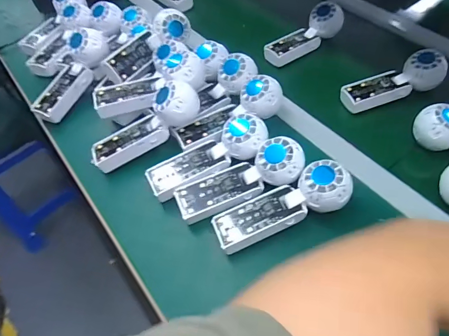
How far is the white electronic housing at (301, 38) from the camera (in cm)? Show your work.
Opposite edges: (269, 63), (340, 6)
Real size ≈ 16.9 cm
Apparent size = √((340 − 269)² + (63 − 6)²) = 91 px
Focal length ≈ 340 px
Depth = focal length × real size ÷ apparent size = 340 × 16.9 ÷ 91 = 63.1 cm
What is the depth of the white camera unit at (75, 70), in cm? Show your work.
Opposite edges: (96, 30), (47, 121)
Real size ≈ 17.4 cm
Apparent size = √((96 − 47)² + (121 − 30)²) = 103 px
Depth = focal length × real size ÷ apparent size = 340 × 17.4 ÷ 103 = 57.4 cm
